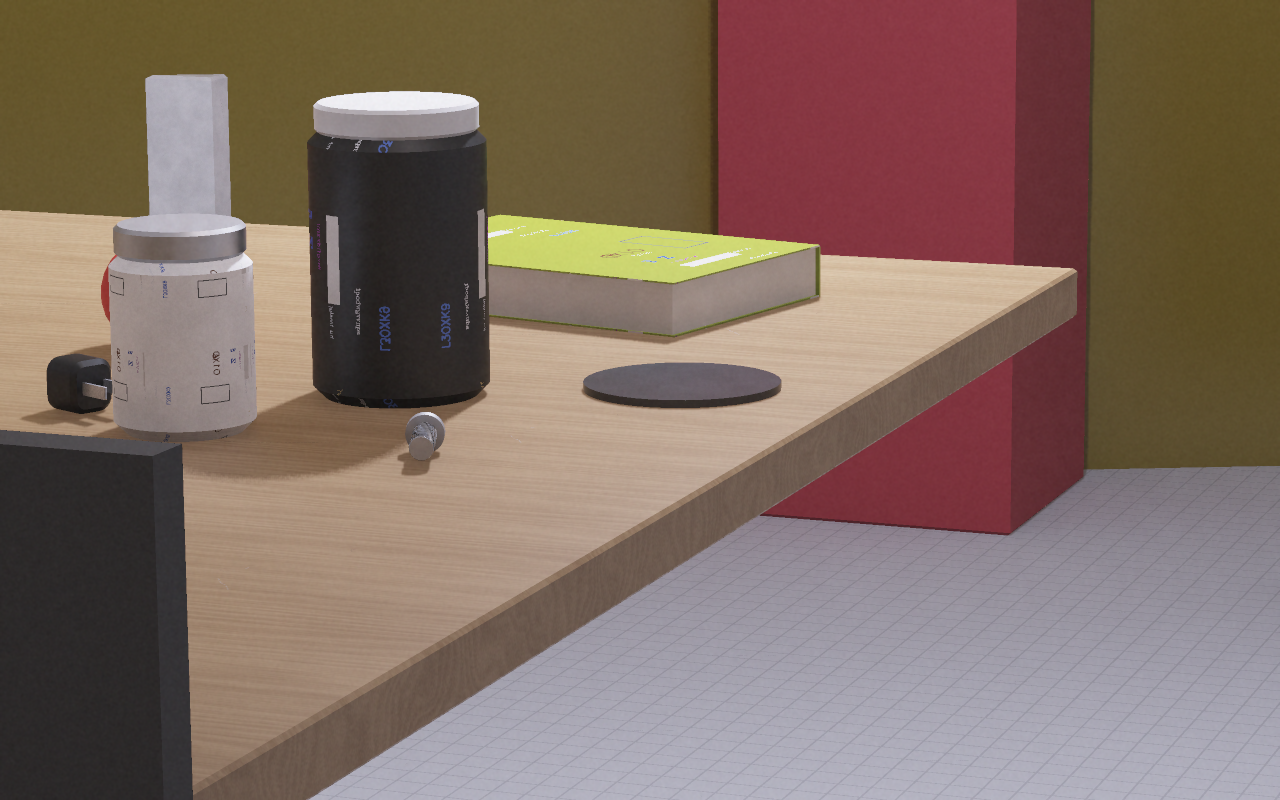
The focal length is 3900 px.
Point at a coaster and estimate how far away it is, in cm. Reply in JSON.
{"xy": [682, 385], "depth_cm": 197.2}
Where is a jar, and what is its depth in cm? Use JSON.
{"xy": [398, 249], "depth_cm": 191.8}
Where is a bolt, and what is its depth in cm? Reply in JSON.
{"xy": [424, 435], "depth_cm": 180.1}
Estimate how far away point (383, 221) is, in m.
1.915
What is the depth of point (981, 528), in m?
4.568
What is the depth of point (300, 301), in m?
2.248
